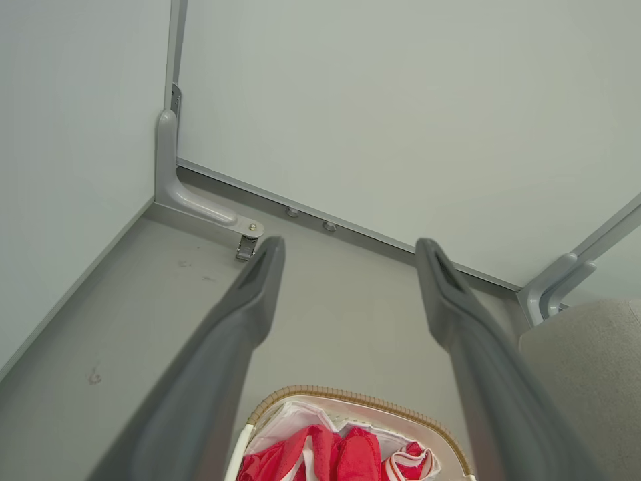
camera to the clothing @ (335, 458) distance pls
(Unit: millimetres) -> About 395 mm
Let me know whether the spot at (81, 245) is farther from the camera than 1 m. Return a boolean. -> False
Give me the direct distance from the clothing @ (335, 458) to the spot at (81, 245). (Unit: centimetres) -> About 42.2 cm
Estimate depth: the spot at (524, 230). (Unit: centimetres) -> About 72.3 cm
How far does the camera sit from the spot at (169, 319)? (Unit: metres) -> About 0.556 m
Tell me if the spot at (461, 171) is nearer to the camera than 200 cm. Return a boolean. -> True
